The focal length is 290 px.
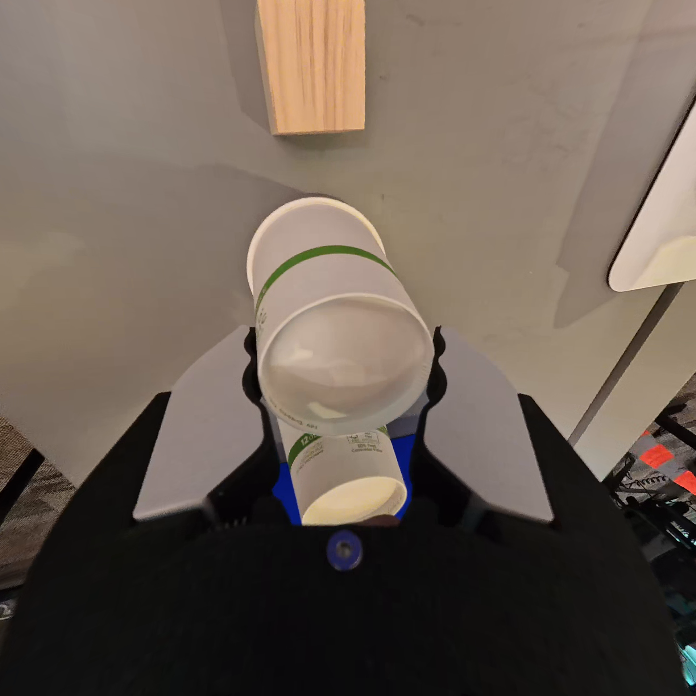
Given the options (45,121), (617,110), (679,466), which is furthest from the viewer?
(679,466)

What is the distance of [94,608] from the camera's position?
0.150ft

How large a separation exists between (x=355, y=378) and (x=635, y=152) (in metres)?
0.27

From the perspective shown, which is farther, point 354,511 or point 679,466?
point 679,466

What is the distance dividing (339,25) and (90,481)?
16.3 centimetres

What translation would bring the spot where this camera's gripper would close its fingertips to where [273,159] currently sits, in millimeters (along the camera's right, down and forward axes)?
(-39, -91, 13)

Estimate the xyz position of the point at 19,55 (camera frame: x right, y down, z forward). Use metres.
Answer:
(-0.130, -0.116, 0.116)

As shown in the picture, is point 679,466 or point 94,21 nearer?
point 94,21

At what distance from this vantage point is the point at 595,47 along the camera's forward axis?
0.17m

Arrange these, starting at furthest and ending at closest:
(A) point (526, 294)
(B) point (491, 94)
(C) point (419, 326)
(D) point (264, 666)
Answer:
(A) point (526, 294), (B) point (491, 94), (C) point (419, 326), (D) point (264, 666)

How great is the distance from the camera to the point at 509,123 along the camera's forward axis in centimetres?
17.6

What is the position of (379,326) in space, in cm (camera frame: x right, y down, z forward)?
(1.0, -0.7, 9.6)

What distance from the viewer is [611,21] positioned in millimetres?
161

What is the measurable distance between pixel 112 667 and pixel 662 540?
3.06m

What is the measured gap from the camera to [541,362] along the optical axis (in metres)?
0.32

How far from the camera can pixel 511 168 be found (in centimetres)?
19.2

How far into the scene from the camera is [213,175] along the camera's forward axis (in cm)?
15.3

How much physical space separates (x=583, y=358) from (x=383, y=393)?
0.34m

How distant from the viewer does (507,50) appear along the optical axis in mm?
156

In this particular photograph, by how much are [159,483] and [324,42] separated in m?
0.15

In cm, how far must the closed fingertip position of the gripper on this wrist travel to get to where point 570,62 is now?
20.1

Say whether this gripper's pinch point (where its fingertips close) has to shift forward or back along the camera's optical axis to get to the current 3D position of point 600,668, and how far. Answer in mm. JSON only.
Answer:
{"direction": "back", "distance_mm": 105}

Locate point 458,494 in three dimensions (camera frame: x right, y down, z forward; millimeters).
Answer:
(24, 32, 64)

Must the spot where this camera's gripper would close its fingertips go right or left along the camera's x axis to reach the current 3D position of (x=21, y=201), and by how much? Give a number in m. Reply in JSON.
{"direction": "left", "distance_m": 0.155}

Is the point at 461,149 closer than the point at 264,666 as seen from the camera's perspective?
No

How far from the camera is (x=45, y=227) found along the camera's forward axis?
0.15m

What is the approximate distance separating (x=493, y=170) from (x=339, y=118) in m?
0.12
